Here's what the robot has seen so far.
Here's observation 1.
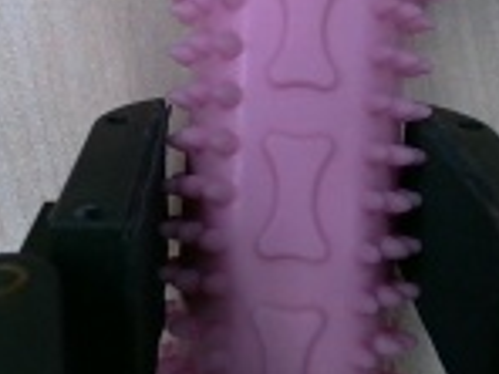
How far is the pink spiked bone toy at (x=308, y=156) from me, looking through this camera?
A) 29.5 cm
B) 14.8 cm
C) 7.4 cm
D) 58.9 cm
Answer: C)
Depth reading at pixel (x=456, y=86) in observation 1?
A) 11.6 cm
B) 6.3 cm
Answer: A)
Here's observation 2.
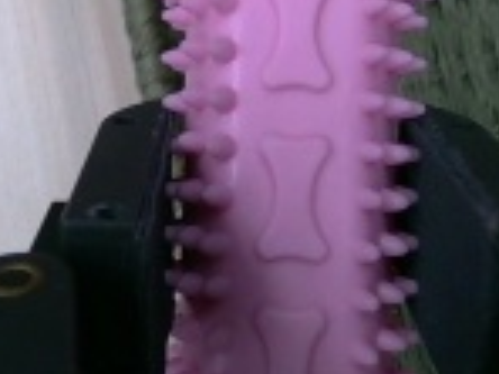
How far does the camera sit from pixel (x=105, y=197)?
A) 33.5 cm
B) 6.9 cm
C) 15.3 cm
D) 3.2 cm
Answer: B)
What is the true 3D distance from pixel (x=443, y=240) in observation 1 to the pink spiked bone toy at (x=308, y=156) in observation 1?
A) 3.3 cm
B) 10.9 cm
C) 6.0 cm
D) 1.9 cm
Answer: D)
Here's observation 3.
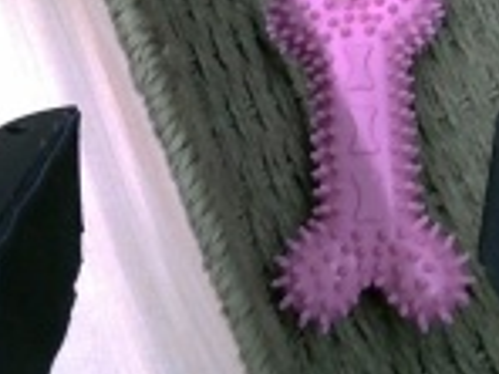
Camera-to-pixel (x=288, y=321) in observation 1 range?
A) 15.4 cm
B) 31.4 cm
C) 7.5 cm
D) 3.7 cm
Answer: C)
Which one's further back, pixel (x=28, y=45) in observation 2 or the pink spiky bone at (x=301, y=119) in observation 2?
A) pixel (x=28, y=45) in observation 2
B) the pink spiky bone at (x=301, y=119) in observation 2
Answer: A)
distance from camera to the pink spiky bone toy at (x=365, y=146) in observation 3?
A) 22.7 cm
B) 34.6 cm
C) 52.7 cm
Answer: A)
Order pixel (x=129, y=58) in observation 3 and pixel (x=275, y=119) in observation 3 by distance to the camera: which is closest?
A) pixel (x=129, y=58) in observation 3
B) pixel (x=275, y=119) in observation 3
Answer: A)
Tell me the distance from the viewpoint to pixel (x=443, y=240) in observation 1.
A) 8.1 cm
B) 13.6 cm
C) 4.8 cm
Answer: A)
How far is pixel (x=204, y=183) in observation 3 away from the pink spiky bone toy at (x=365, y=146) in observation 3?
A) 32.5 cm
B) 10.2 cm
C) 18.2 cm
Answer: B)
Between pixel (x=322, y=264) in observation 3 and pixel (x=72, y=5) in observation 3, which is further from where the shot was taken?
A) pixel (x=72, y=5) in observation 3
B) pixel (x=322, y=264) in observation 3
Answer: A)
